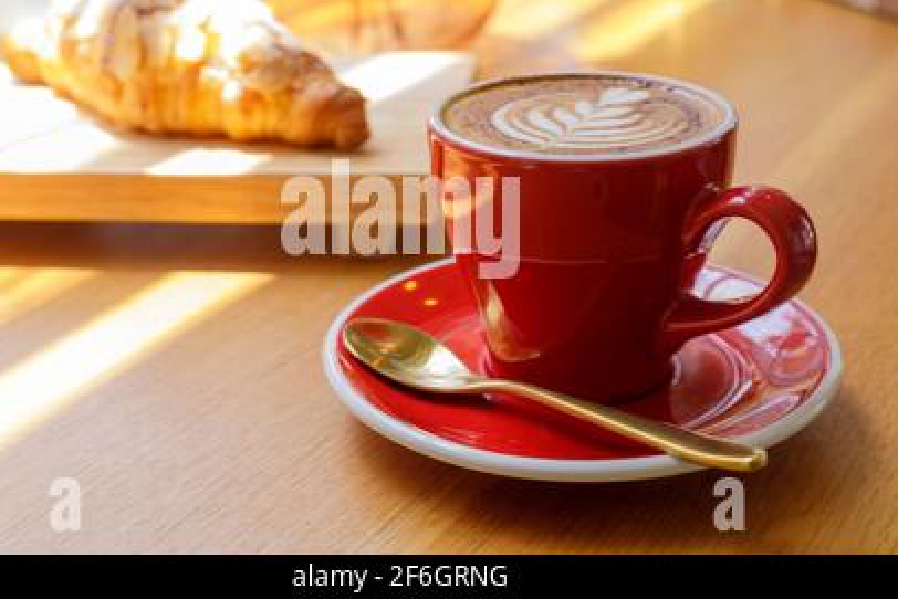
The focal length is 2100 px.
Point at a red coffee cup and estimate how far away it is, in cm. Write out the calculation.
Location: (611, 255)
Opposite edges: (461, 264), (815, 237)
Apparent span = sqrt((815 - 461)**2 + (264 - 237)**2) = 355 px
Actual span ~ 9.8 cm
Distance from the camera = focal length * actual span / apparent span = 2100 * 9.8 / 355 = 58.0 cm
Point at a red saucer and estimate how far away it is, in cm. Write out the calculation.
Location: (560, 447)
Opposite edges: (335, 385), (834, 385)
Apparent span = 834 - 335 = 499 px
Actual span ~ 14.1 cm
Distance from the camera = focal length * actual span / apparent span = 2100 * 14.1 / 499 = 59.3 cm
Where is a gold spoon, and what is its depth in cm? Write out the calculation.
Location: (461, 381)
Opposite edges: (346, 337), (761, 465)
Apparent span = sqrt((761 - 346)**2 + (465 - 337)**2) = 434 px
Actual span ~ 12.6 cm
Distance from the camera = focal length * actual span / apparent span = 2100 * 12.6 / 434 = 61.0 cm
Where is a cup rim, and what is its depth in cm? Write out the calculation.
Location: (567, 158)
Opposite edges: (430, 122), (737, 116)
Apparent span = sqrt((737 - 430)**2 + (122 - 116)**2) = 307 px
Actual span ~ 8.6 cm
Distance from the camera = focal length * actual span / apparent span = 2100 * 8.6 / 307 = 58.8 cm
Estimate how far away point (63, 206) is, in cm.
74.5
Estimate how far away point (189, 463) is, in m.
0.60
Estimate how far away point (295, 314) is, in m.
0.69
